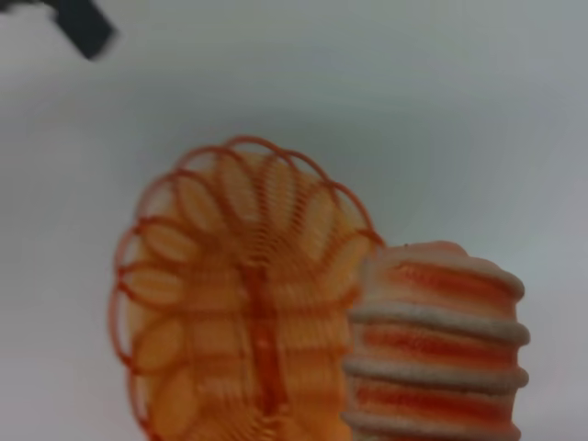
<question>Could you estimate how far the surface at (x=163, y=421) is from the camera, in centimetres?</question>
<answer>26.2</answer>
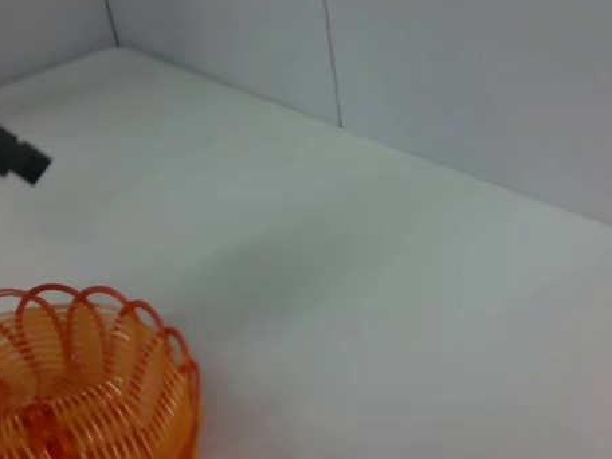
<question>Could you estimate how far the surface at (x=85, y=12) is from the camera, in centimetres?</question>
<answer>89.6</answer>
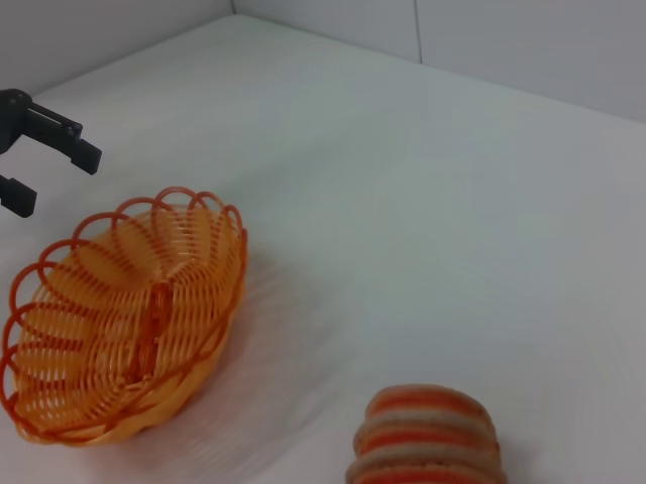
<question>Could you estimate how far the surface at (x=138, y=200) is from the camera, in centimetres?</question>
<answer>45.9</answer>
